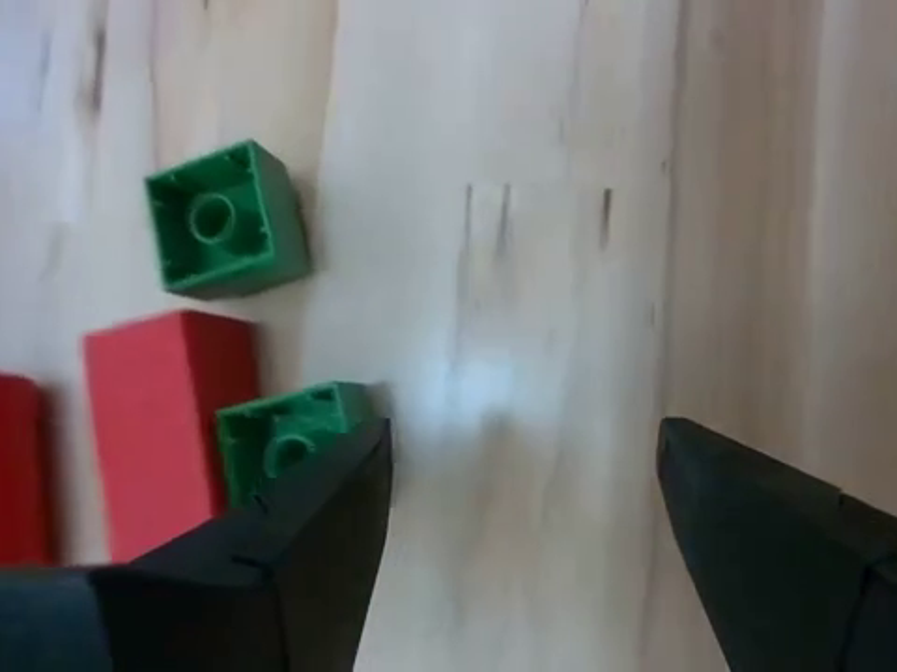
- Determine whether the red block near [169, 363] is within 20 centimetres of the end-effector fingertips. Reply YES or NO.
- YES
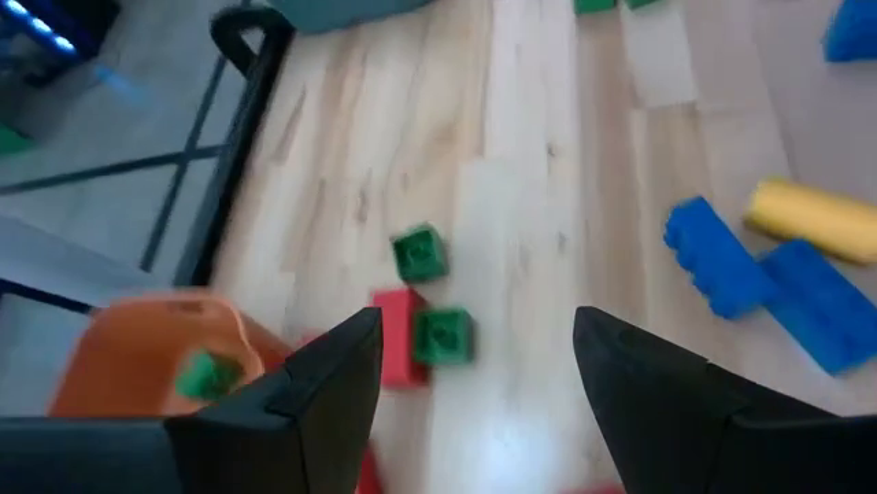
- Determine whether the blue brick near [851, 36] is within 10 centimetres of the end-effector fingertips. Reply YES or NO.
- NO
